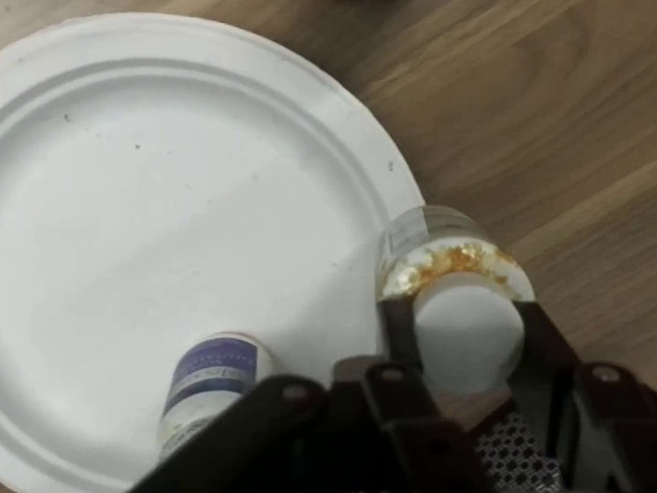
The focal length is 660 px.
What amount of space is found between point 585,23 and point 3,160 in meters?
0.238

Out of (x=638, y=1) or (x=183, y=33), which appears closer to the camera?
(x=183, y=33)

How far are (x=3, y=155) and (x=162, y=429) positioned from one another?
118mm

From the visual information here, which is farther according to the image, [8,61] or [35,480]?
[35,480]

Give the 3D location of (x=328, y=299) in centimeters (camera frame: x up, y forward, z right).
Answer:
(-2.3, 29.3, 0.0)

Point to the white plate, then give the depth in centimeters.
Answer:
(140, 215), 27.6 centimeters

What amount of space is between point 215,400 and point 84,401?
89mm

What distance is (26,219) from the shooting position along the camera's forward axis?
0.881 ft

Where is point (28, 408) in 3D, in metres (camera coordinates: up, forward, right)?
(-0.069, 0.285, -0.128)

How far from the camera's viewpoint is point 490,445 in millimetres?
292

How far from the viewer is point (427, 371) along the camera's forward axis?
158mm

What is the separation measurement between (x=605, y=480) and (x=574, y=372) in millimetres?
28

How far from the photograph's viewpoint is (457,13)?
0.885 ft

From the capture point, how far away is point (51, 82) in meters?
0.244

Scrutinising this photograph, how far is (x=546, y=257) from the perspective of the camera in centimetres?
30.0

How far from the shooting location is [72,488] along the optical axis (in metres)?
0.286

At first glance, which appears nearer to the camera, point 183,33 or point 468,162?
point 183,33

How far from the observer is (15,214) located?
26.5 centimetres
